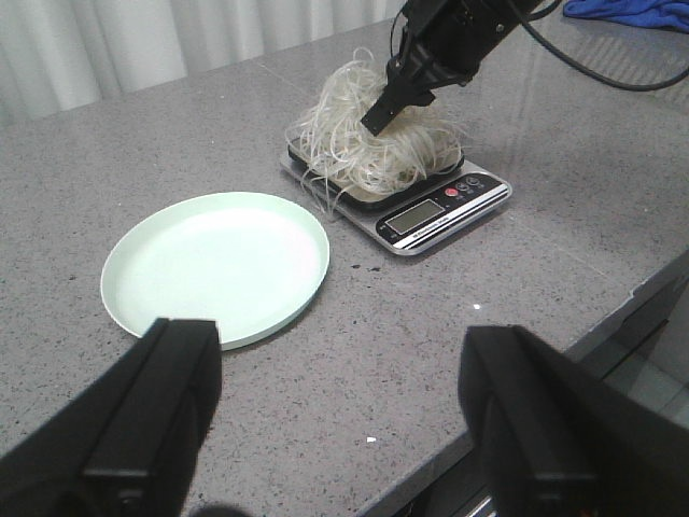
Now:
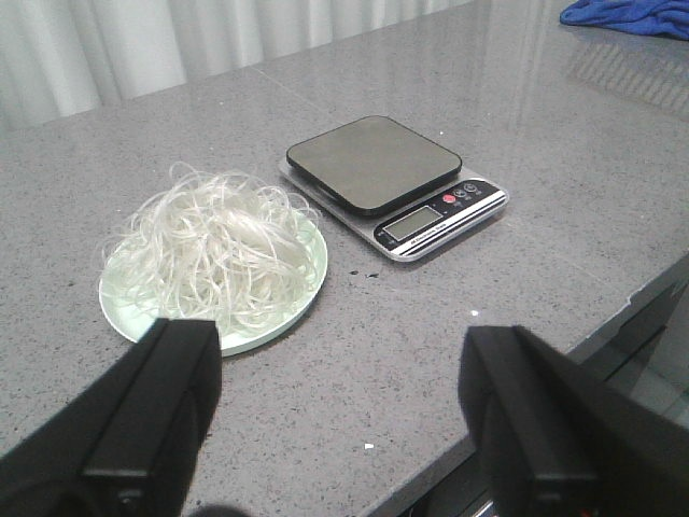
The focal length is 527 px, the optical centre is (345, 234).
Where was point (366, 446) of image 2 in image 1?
[368, 439]
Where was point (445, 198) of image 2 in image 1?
[447, 192]
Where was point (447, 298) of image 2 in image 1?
[449, 292]
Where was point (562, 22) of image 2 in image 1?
[565, 14]
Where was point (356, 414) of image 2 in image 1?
[358, 407]
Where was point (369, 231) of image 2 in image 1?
[371, 224]
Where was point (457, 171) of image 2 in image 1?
[459, 165]
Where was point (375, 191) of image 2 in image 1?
[377, 184]
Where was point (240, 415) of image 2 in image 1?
[242, 408]
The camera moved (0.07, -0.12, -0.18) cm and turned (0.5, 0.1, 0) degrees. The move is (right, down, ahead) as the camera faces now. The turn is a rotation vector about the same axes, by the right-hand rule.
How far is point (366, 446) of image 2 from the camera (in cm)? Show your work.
Match in image 1: (368, 439)
Lens distortion: small
Without the rotation = (368, 439) rotated by (-0.5, -0.1, 0) degrees = (367, 444)
Shift in y = 444 - 446 = -2 px, too small to triangulate
Depth by eye ≈ 33.1 cm
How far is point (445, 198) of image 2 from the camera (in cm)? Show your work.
Match in image 1: (447, 192)
Lens distortion: small
Without the rotation = (447, 192) rotated by (-0.5, -0.1, 0) degrees = (446, 197)
Shift in x = 446 - 445 = 1 px, too small to triangulate
Depth by eye ≈ 49.5 cm
